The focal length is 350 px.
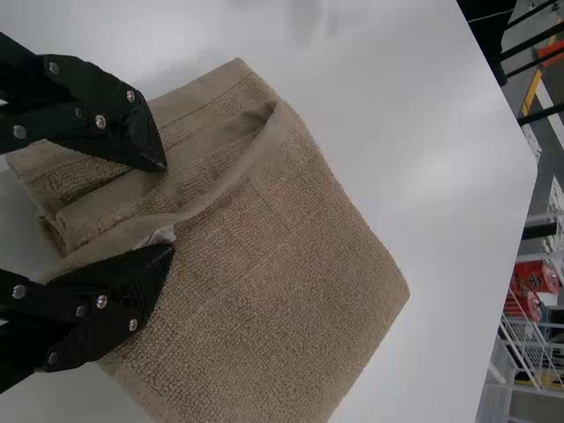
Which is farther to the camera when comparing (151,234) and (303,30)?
(303,30)

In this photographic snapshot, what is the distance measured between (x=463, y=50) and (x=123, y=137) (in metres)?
0.663

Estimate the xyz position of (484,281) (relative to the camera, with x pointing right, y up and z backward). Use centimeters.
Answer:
(25.7, -9.4, -44.8)

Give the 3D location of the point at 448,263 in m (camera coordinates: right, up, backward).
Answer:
(0.192, -0.064, -0.408)

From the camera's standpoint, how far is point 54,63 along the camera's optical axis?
0.111 meters

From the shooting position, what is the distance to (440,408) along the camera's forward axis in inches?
12.98

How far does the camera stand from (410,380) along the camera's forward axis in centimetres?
31.5

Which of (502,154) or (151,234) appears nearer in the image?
(151,234)

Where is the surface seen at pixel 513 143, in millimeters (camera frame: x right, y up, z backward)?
(430, 126, -651)

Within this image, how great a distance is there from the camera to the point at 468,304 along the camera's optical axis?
40.9 cm

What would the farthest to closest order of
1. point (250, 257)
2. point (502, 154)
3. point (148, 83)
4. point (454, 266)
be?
point (502, 154), point (454, 266), point (148, 83), point (250, 257)

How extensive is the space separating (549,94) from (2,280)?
5919mm

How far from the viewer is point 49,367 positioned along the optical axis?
0.357ft

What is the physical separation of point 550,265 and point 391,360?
50.05 inches

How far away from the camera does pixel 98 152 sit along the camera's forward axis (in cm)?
14.3

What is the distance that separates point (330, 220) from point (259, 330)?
0.277 feet

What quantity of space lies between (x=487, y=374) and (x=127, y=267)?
2.018 metres

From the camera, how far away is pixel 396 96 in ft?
1.419

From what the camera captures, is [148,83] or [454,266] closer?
[148,83]

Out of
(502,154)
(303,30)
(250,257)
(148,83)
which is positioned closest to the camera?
(250,257)

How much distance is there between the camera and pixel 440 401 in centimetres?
33.3

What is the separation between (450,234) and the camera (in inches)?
16.79

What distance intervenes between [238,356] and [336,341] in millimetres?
65
